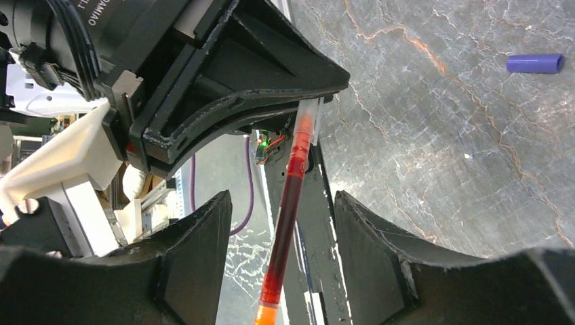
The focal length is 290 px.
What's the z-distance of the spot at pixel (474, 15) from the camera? 253 millimeters
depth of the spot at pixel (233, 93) 136 millimeters
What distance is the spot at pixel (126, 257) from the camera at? 66 millimeters
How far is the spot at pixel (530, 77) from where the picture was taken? 222 millimeters
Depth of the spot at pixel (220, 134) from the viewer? 167 millimeters
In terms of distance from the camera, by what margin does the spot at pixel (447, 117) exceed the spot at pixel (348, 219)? 149 millimeters
